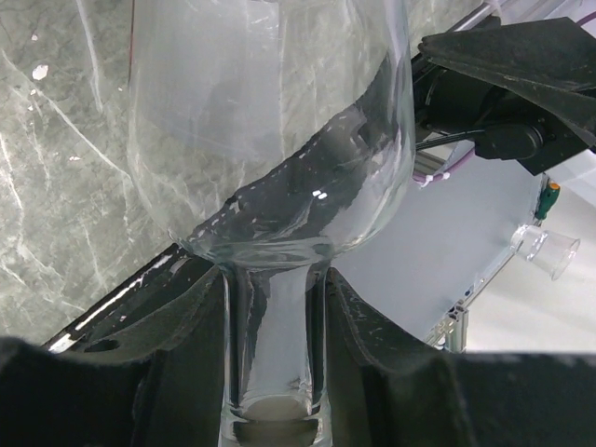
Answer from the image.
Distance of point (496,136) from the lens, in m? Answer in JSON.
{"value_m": 0.315}
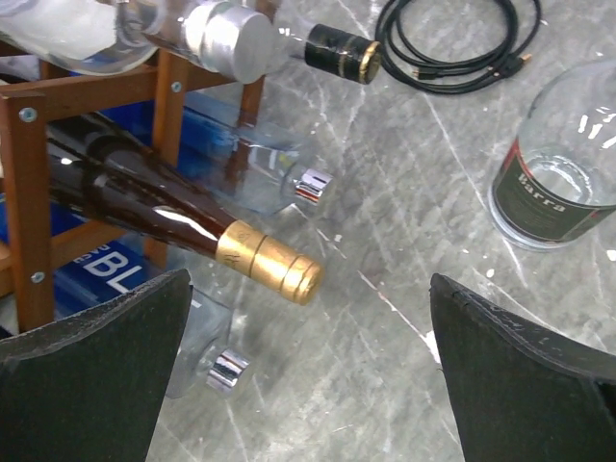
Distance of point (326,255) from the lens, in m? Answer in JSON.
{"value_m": 0.398}
